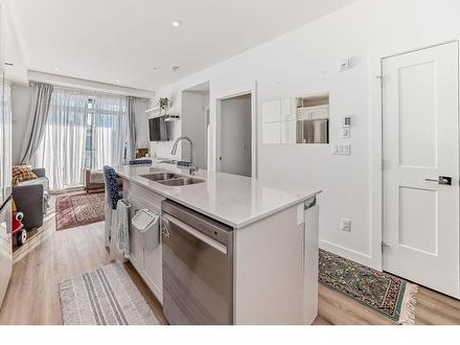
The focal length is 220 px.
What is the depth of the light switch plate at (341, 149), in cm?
231.6
